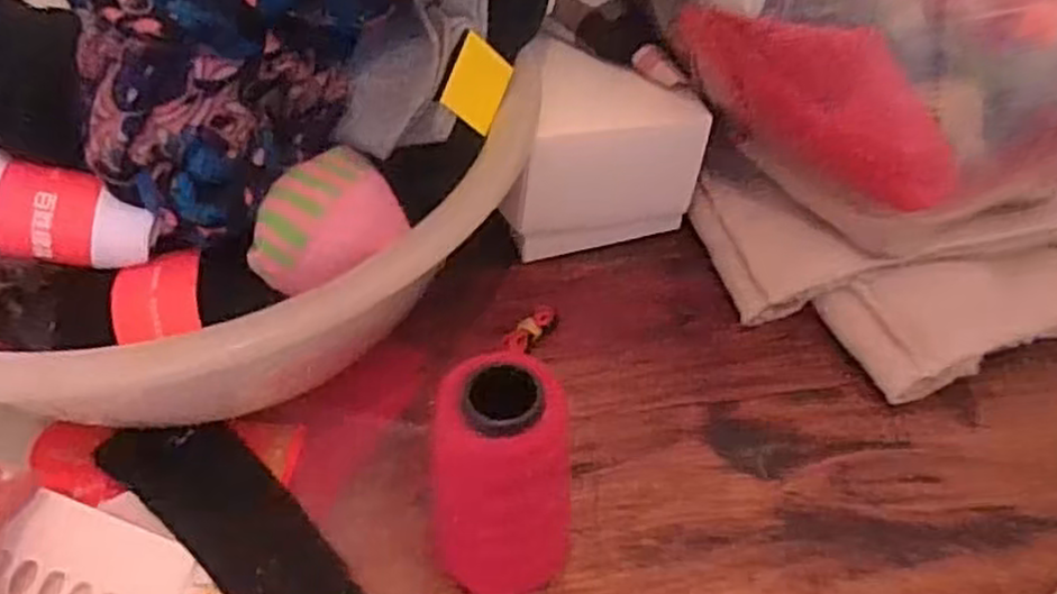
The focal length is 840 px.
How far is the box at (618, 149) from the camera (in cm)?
44.0
